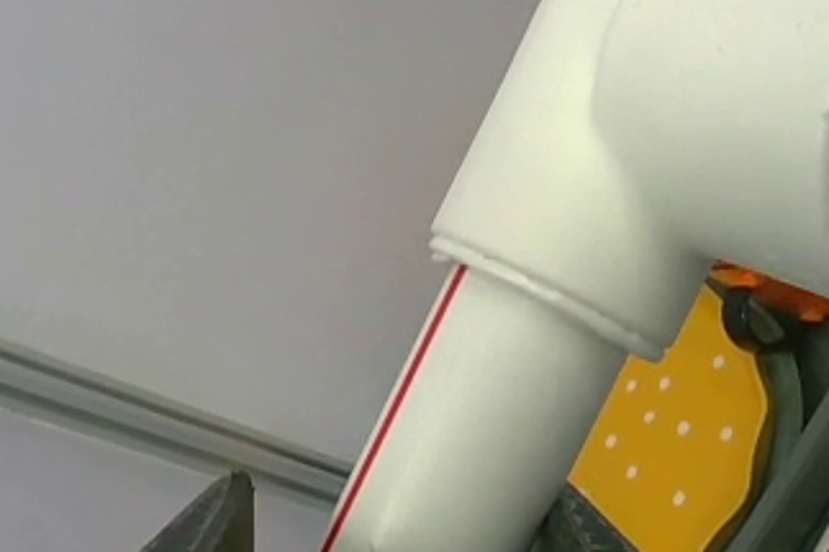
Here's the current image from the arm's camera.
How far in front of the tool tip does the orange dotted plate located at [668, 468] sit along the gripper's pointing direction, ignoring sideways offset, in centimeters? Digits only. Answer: 24.0
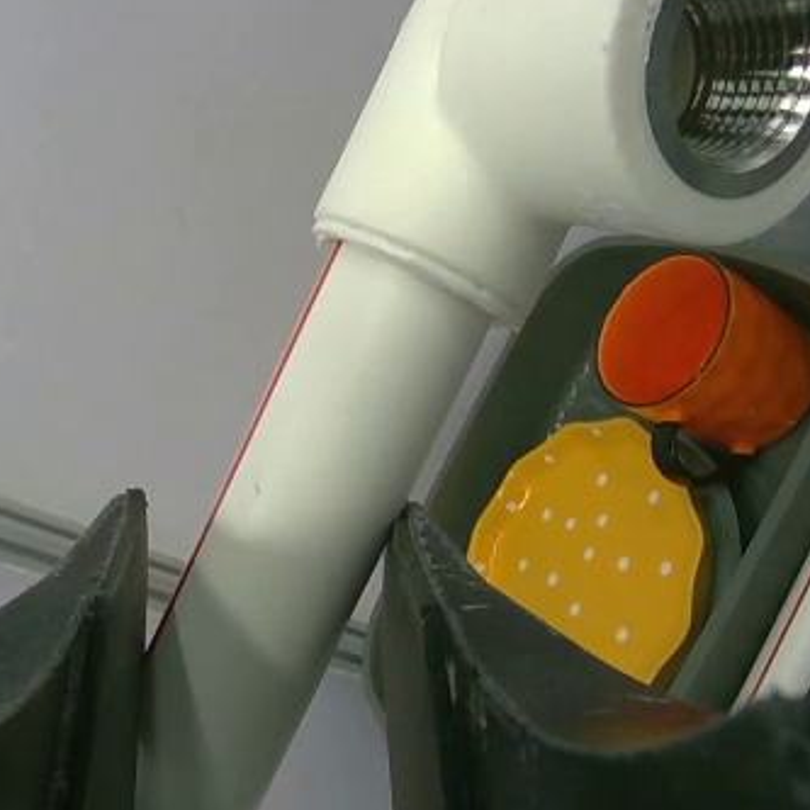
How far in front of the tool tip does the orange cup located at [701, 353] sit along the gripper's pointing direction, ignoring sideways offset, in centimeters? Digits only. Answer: 24.4
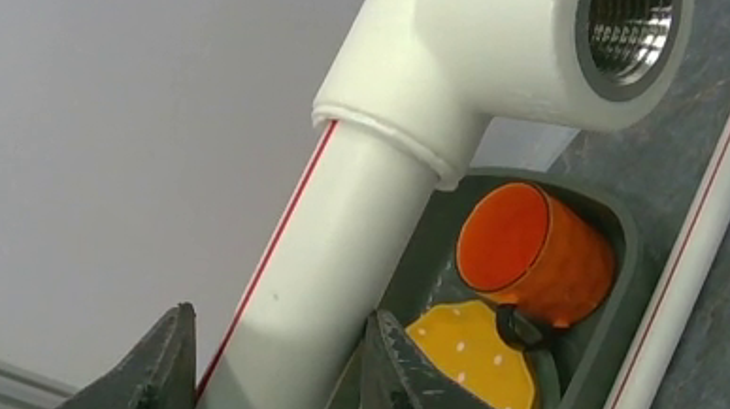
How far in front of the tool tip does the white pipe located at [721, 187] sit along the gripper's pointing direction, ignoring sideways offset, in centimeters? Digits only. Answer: 25.3
